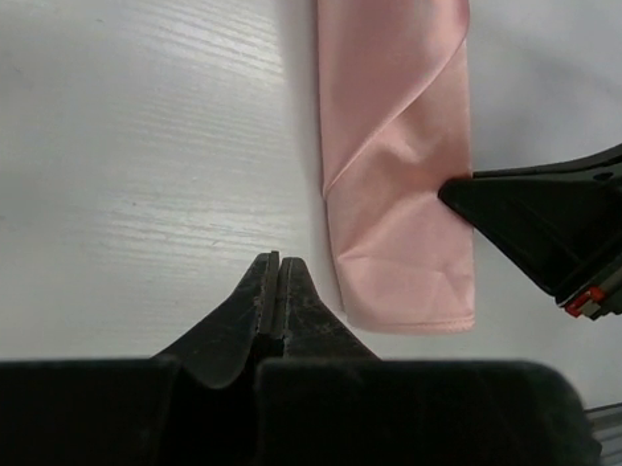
Measure the spot at (412, 140) to the spot at (578, 121), straight line.
A. 21.5 cm B. 12.8 cm
A. 21.5 cm
Looking at this photo, what's the depth of the spot at (33, 348)?
A. 23.8 cm B. 11.5 cm
A. 23.8 cm
How far is the spot at (578, 121) from where the picture was taken?
A. 41.7 cm B. 26.2 cm C. 105.4 cm D. 66.3 cm
A. 41.7 cm
Identify the one closer to the camera: the spot at (20, 219) or the spot at (412, 140).
A. the spot at (20, 219) B. the spot at (412, 140)
A. the spot at (20, 219)
What's the distance to the spot at (109, 39) from the camera position?
A. 80.5 cm B. 33.0 cm C. 51.5 cm D. 21.1 cm
D. 21.1 cm
